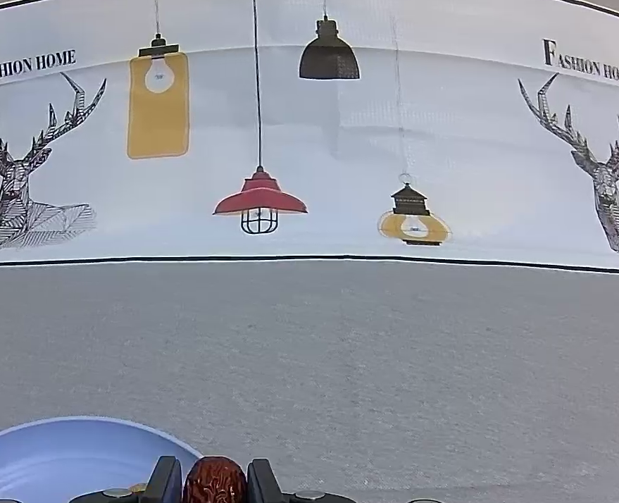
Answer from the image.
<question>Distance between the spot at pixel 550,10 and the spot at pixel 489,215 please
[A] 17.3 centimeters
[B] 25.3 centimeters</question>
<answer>[B]</answer>
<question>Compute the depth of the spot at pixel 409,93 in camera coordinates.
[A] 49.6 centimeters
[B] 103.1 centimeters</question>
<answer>[A]</answer>
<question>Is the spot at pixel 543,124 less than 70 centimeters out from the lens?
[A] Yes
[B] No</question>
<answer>[A]</answer>
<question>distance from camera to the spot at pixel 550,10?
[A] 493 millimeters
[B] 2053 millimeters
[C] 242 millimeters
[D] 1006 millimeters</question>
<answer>[A]</answer>
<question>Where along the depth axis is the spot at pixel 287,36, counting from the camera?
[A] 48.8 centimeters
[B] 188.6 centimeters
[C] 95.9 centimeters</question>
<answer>[A]</answer>
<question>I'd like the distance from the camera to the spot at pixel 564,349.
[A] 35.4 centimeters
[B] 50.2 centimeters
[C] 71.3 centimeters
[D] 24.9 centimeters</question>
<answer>[A]</answer>
